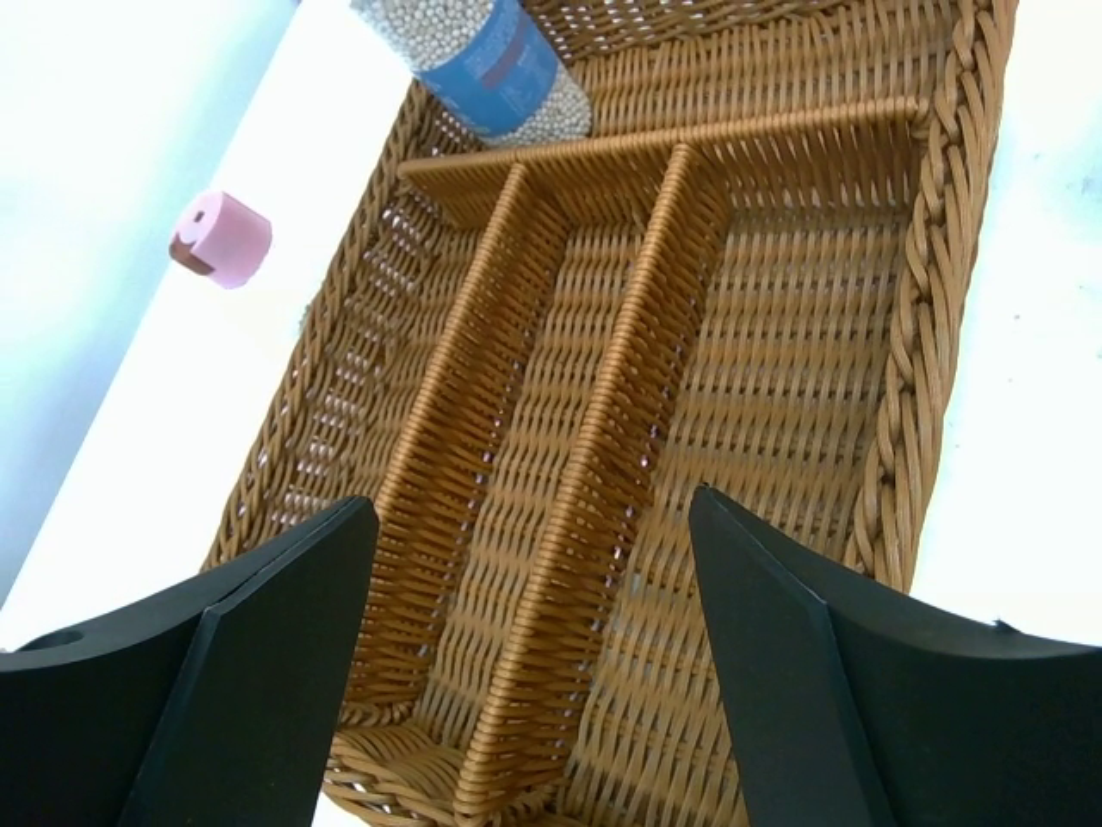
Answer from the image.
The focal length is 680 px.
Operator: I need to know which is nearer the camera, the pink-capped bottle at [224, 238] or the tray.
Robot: The tray
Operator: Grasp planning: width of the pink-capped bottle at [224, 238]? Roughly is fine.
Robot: 5 cm
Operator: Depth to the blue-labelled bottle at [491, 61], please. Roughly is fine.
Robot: 31 cm
